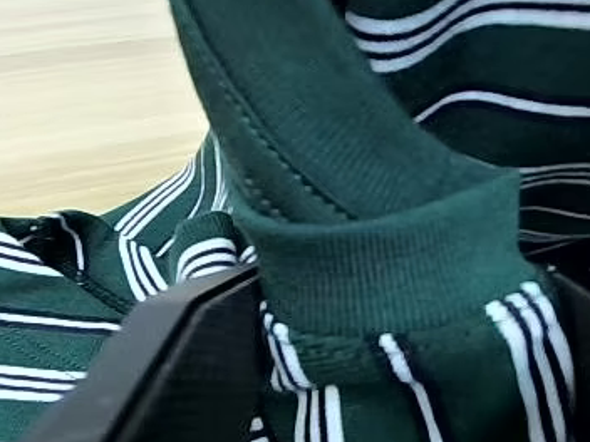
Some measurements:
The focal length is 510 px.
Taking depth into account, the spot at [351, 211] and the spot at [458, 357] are 2.6cm apart.
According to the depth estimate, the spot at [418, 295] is 7.3cm from the camera.
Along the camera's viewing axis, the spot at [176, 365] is 6.8cm out.
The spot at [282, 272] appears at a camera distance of 8.3cm.
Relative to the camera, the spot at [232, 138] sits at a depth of 8.2cm.
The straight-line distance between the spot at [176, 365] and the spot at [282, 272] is 2.2cm.
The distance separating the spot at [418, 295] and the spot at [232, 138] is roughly 3.7cm.
